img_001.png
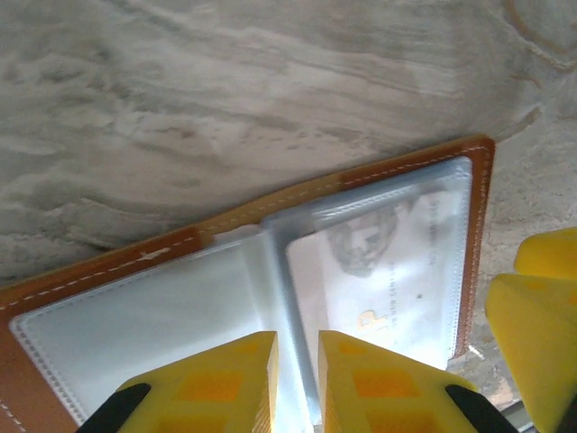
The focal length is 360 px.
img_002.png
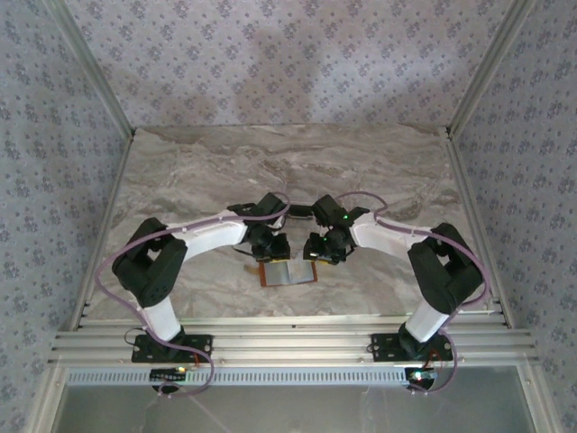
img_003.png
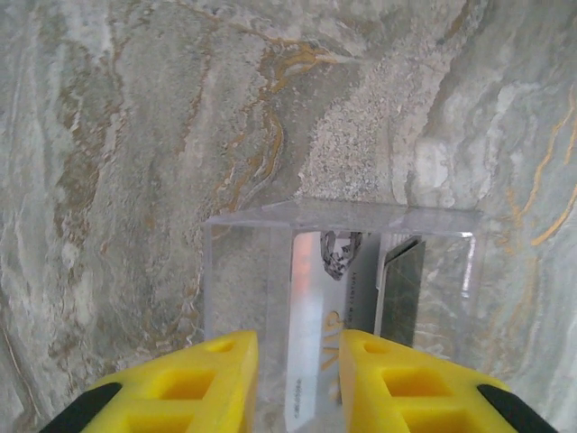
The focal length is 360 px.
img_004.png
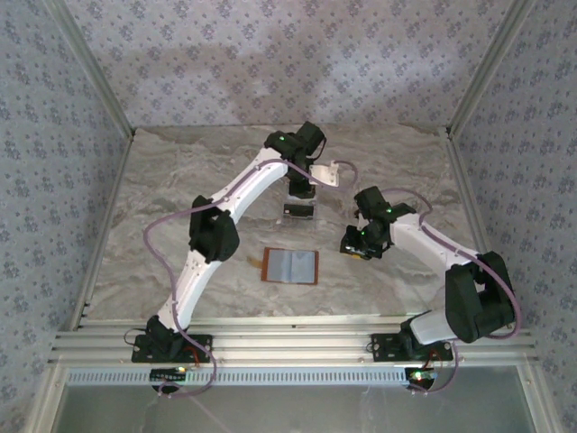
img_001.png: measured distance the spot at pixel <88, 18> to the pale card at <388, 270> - 103 mm
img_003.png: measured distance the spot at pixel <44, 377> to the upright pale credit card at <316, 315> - 228 mm
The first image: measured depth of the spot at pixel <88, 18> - 68 mm
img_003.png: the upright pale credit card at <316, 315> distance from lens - 147 mm
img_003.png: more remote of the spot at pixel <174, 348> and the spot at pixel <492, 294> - The spot at pixel <174, 348>
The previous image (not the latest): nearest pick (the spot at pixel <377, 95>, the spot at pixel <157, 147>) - The spot at pixel <377, 95>
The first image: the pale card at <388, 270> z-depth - 116 mm
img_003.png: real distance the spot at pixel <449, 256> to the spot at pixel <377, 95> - 87 mm
